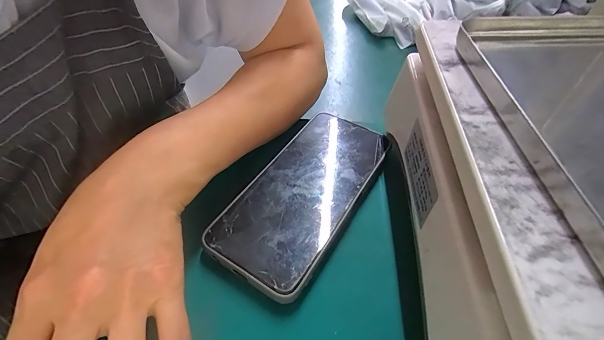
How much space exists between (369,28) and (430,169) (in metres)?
0.42

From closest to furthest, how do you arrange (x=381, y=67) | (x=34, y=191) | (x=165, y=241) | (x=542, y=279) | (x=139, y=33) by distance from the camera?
1. (x=542, y=279)
2. (x=165, y=241)
3. (x=139, y=33)
4. (x=34, y=191)
5. (x=381, y=67)

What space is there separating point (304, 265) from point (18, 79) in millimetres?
192

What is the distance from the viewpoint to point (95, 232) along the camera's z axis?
167mm

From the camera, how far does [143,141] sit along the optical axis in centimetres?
19.8

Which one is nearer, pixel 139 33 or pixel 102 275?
pixel 102 275

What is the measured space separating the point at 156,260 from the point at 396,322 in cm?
14.2

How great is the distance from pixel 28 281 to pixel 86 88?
12.0cm

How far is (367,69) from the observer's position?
0.72 metres

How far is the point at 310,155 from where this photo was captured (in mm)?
266

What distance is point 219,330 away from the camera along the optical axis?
19.7 centimetres

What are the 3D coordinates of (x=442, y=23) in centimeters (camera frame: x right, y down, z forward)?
(19.5, -20.4, 45.6)

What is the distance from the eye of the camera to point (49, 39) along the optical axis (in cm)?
18.0

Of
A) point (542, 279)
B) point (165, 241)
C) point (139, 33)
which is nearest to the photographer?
point (542, 279)

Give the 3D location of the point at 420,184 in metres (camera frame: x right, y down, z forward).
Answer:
(0.063, 0.008, 0.173)

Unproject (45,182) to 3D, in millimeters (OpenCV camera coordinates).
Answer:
(-194, 10, 247)

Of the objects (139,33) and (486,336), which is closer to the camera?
(486,336)

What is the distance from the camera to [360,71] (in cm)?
74.5

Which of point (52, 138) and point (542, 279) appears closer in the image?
point (542, 279)

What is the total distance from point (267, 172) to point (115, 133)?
122mm

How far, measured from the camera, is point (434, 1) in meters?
0.48

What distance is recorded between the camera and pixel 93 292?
6.16 inches

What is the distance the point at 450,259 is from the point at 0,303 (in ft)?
1.19
